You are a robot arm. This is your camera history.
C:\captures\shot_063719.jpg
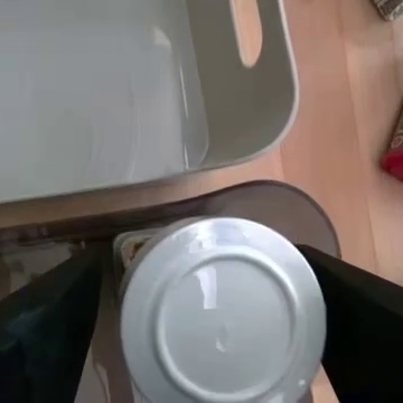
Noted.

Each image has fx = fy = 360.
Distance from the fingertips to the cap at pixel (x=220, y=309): 3.4 centimetres.
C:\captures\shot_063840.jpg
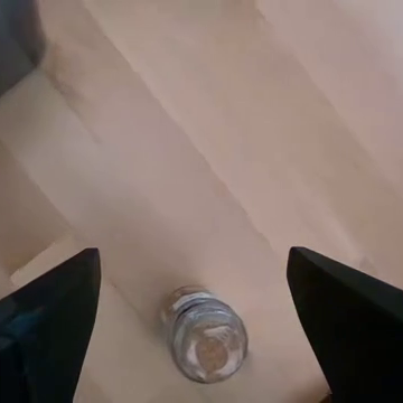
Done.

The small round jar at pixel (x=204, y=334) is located 8.5 centimetres from the end effector's fingertips.
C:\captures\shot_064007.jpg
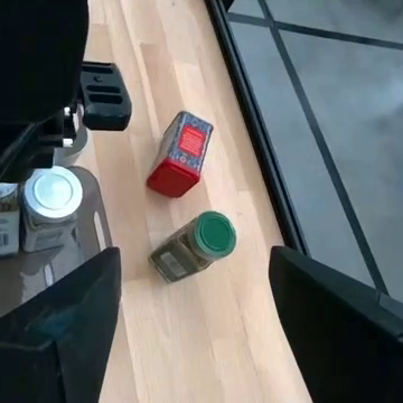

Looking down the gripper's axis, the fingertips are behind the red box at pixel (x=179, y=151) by 30.5 centimetres.
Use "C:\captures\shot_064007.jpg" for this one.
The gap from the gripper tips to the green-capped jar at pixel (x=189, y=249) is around 23.6 centimetres.
